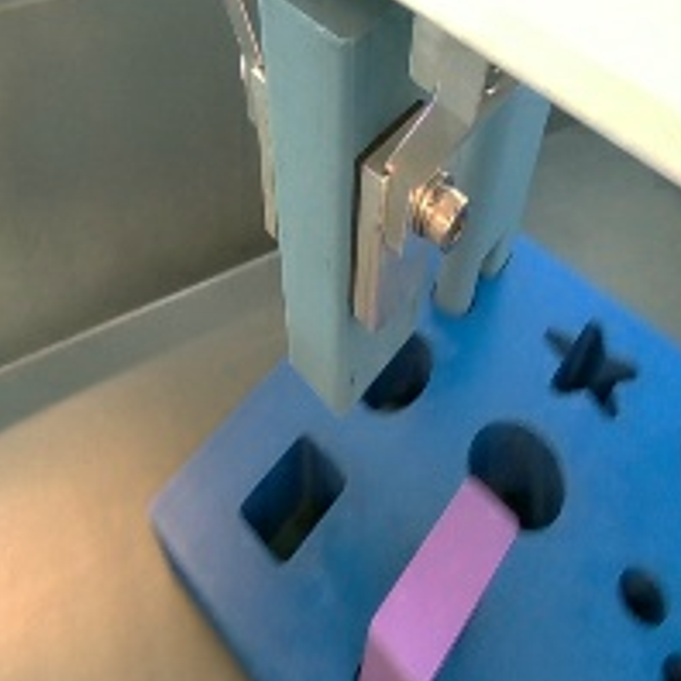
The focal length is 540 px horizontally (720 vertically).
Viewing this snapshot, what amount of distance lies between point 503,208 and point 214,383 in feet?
0.583

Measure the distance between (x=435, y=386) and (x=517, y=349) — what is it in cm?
4.8

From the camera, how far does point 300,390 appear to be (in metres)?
0.260

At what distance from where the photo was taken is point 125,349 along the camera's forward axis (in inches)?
12.99

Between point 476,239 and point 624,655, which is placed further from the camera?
point 476,239

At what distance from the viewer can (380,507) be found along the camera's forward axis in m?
0.232

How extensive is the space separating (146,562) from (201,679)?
0.054 metres

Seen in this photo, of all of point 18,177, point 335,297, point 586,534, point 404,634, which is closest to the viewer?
point 335,297

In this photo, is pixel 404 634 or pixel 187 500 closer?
pixel 404 634

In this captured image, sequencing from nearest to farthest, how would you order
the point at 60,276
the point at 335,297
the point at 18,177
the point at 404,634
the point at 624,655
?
the point at 335,297
the point at 404,634
the point at 624,655
the point at 18,177
the point at 60,276

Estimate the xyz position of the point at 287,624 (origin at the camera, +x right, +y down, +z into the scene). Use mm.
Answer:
(-21, 83, 206)

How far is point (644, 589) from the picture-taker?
0.741ft

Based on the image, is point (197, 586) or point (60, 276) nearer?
point (197, 586)

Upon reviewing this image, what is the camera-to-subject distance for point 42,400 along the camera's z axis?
1.013ft

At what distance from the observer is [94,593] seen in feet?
0.841

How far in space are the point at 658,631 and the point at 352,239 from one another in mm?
181

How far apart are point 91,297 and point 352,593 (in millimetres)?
221

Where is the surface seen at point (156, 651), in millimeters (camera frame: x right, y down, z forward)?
(-86, 110, 245)

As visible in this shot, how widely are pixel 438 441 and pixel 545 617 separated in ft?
0.227

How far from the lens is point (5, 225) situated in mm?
291

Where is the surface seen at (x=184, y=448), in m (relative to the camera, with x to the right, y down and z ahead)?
(-0.088, 0.046, 0.298)

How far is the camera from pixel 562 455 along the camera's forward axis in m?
0.248

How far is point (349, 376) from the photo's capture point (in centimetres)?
16.1
